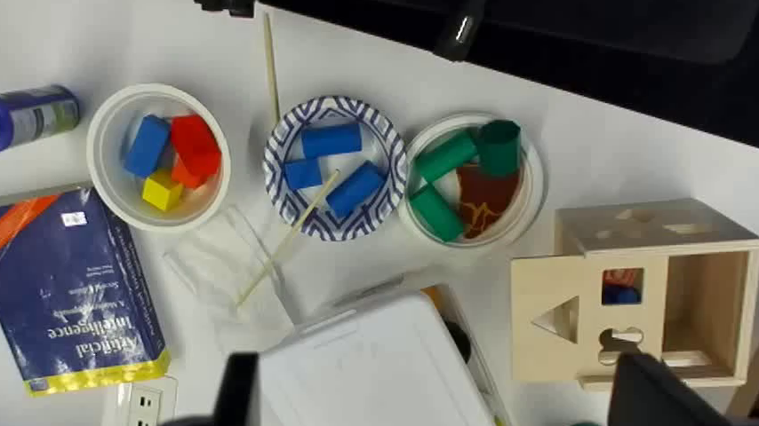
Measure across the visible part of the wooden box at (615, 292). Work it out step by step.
Physical span ≈ 21.2 cm
Edge pixels: (510, 291), (755, 295)
Span in the image = √((755 − 510)² + (295 − 291)²) = 245 px
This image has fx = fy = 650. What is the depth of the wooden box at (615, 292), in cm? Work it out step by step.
Depth = focal length × physical span ÷ span in the image = 650 × 21.2 ÷ 245 = 56.2 cm
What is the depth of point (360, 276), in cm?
75.1
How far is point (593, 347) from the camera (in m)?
0.61
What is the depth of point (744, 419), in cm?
75.2
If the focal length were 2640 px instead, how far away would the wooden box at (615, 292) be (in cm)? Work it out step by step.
Depth = focal length × physical span ÷ span in the image = 2640 × 21.2 ÷ 245 = 228.4 cm
